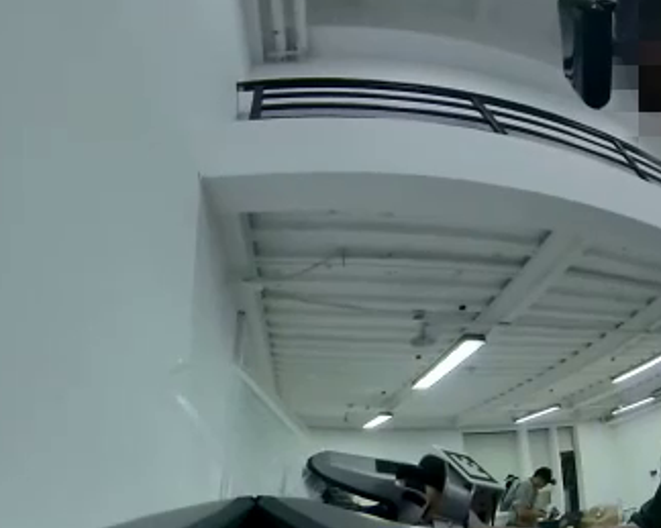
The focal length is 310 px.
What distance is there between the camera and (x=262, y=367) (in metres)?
2.97

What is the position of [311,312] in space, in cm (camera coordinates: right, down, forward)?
(-15.2, 39.3, 250.2)

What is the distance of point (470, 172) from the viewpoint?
1354 millimetres

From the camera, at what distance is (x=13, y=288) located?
0.942ft

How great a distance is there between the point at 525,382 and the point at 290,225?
419.0cm

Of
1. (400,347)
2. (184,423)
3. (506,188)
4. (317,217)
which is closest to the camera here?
(184,423)

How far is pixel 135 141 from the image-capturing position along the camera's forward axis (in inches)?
26.82

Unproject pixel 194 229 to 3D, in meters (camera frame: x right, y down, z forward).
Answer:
(-0.509, -0.151, 1.129)

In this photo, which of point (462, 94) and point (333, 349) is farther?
point (333, 349)

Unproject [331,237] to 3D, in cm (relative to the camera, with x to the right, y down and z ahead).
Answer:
(0.7, -15.8, 189.1)

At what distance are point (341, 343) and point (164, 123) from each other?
2.49 m

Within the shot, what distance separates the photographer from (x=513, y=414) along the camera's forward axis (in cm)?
534.4

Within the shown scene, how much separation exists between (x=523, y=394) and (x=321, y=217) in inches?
185.02

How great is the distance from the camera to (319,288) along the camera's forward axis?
226.2 centimetres

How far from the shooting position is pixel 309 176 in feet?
4.12

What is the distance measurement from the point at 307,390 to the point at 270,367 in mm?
1121

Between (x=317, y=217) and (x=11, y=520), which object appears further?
(x=317, y=217)

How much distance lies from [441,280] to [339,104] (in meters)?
1.33

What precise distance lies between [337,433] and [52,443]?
5828mm

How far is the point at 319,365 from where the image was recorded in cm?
340.0

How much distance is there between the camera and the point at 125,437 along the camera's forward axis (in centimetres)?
50.6

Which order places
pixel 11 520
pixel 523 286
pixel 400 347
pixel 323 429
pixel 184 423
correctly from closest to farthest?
pixel 11 520 < pixel 184 423 < pixel 523 286 < pixel 400 347 < pixel 323 429

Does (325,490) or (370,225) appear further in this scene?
(370,225)
